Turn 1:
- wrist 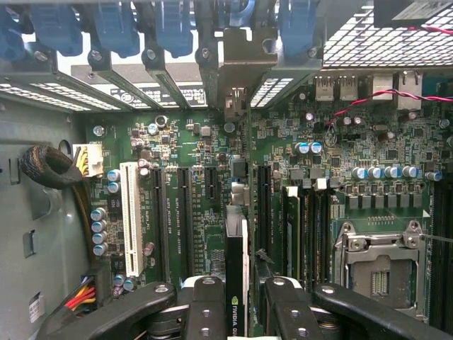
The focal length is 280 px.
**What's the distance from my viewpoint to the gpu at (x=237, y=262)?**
14.3 centimeters

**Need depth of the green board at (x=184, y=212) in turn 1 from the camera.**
21.9 centimeters

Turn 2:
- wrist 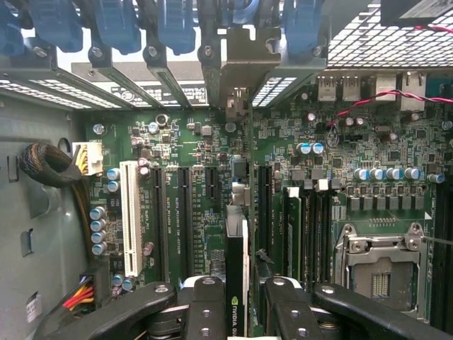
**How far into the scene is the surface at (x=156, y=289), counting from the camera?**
10.0 centimeters

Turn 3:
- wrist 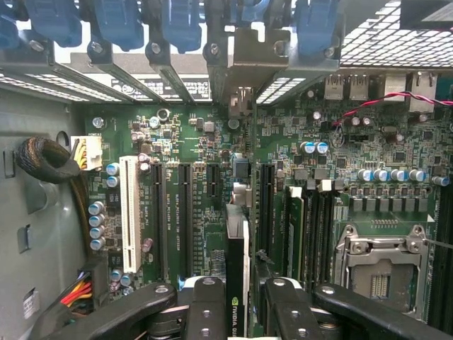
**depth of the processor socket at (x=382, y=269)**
22.2 centimeters

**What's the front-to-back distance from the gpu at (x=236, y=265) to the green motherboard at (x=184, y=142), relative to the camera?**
6.8 centimeters

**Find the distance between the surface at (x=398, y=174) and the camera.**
20.7 centimeters

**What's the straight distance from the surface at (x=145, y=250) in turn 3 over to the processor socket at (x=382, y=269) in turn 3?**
18.6 centimeters

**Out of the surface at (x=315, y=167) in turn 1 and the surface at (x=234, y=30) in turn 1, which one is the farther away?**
The surface at (x=315, y=167) in turn 1

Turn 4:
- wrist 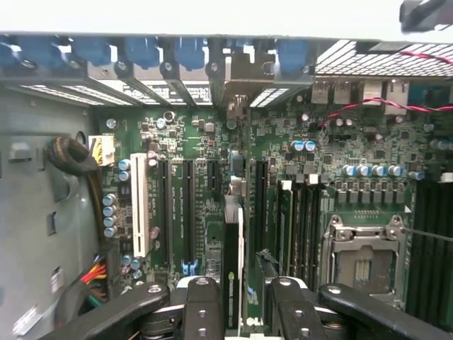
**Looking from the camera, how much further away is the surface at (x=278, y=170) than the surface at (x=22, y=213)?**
8.7 centimeters

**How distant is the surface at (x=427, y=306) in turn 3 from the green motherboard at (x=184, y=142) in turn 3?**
24.0 centimeters

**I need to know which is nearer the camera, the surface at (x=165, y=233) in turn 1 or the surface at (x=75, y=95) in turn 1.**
The surface at (x=75, y=95) in turn 1

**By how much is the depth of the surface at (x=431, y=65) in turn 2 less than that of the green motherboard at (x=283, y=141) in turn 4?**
6.2 centimeters

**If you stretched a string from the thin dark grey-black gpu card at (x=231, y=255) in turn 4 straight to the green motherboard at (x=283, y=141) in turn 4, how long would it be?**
11.2 centimeters

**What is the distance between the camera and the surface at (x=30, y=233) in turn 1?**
16.0 centimeters

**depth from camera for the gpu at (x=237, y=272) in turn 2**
14.2 centimeters

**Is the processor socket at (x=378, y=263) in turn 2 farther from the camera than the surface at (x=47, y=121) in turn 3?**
Yes

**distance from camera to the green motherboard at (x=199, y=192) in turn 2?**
21.7 centimeters

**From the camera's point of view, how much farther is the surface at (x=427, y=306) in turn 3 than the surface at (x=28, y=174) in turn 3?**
8.3 centimeters

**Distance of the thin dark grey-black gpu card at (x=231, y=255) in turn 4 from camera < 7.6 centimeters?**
No

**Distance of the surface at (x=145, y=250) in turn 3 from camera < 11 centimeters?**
No

